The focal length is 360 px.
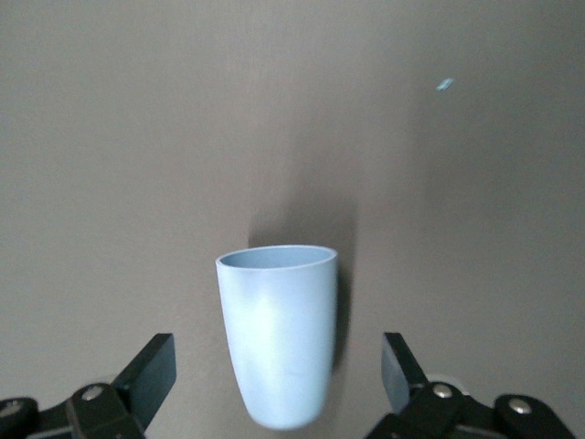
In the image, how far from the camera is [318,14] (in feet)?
0.895

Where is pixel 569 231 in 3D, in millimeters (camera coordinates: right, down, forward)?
(203, 8, 258)

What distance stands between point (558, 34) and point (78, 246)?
40.4 centimetres

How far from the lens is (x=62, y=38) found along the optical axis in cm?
28.8

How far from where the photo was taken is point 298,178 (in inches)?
10.75

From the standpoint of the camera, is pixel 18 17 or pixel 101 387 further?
pixel 18 17

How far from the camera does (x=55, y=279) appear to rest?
0.286m

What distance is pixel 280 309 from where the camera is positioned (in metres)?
0.206

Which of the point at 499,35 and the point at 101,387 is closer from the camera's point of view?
the point at 101,387

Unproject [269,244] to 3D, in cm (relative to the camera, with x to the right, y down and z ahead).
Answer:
(-2.0, 1.8, 27.4)

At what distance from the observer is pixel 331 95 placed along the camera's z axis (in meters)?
0.272

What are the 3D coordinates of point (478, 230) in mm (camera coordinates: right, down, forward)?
(137, 8, 263)

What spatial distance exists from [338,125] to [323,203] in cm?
6.1

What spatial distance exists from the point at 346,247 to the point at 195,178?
0.427ft

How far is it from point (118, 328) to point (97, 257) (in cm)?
6.0

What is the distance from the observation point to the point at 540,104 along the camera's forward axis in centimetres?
26.0

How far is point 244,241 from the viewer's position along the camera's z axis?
27.6 centimetres

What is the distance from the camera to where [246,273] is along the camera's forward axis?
0.204 m

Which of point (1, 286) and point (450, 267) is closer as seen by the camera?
point (450, 267)

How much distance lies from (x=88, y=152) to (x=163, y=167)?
0.213 feet

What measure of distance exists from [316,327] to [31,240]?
0.245 meters

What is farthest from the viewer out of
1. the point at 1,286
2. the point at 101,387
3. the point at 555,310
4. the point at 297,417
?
the point at 1,286

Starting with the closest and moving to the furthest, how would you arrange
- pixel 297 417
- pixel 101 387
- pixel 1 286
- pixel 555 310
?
pixel 101 387 < pixel 297 417 < pixel 555 310 < pixel 1 286
